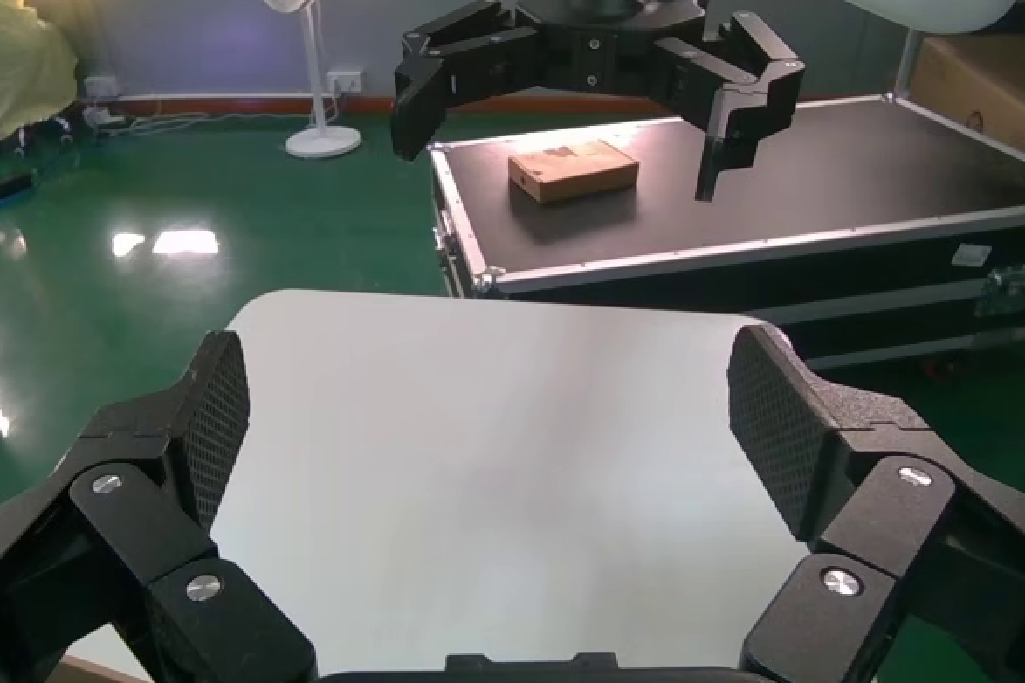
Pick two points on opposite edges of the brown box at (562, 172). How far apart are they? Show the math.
Real size ≈ 26.7 cm
Endpoints: (515, 181), (637, 160)
Size in pixels = sqrt((637 - 515)^2 + (181 - 160)^2) = 124 px
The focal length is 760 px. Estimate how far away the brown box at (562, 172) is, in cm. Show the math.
Distance from the camera = focal length * real size / size in pixels = 760 * 26.7 / 124 = 163.6 cm
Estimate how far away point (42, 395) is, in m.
1.893
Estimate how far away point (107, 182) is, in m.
3.012
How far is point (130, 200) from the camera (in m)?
2.864
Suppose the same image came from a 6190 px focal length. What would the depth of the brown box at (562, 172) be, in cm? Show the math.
Distance from the camera = focal length * real size / size in pixels = 6190 * 26.7 / 124 = 1332.8 cm
